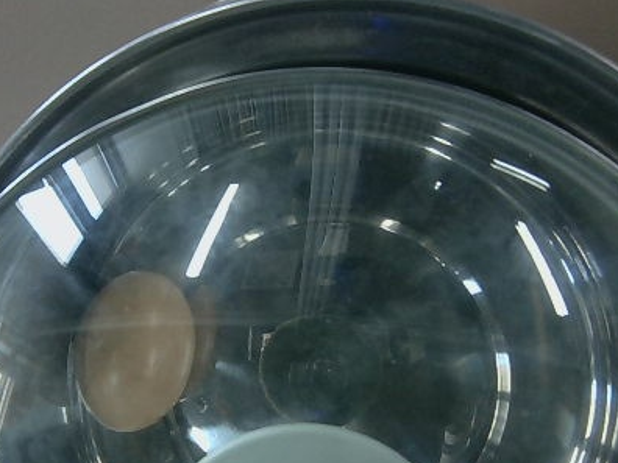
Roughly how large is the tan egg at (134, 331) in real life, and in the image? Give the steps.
Actual size ≈ 5.8 cm
Opposite edges: (134, 272), (134, 429)
Size in pixels = 429 − 272 = 157 px
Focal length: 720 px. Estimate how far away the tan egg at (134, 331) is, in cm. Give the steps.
Depth = focal length × actual size ÷ size in pixels = 720 × 5.8 ÷ 157 = 26.6 cm
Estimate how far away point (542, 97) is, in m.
0.196
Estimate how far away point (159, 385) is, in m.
0.261
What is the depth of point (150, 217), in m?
0.236
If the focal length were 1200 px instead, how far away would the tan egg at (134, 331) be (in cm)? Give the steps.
Depth = focal length × actual size ÷ size in pixels = 1200 × 5.8 ÷ 157 = 44.3 cm
